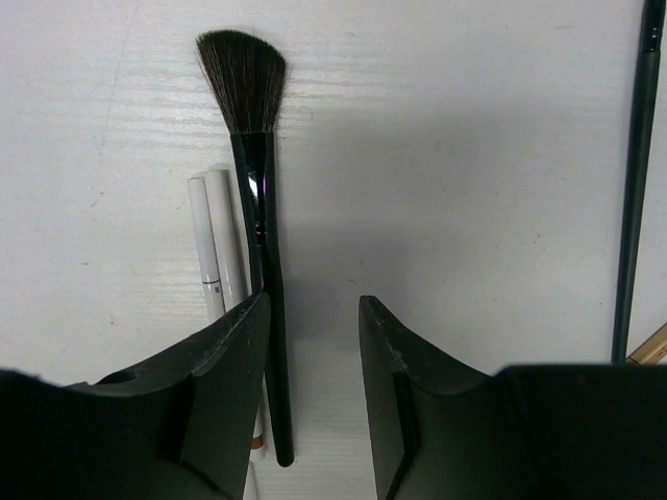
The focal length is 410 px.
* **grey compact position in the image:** Not found.
